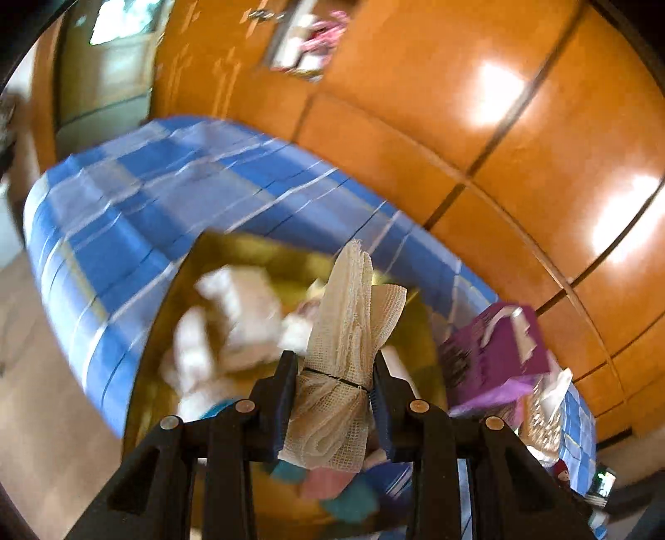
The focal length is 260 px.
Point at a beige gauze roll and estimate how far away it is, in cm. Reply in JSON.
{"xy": [328, 424], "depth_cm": 9.6}
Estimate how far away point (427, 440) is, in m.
0.059
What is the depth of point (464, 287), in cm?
46.9
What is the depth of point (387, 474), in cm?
17.8
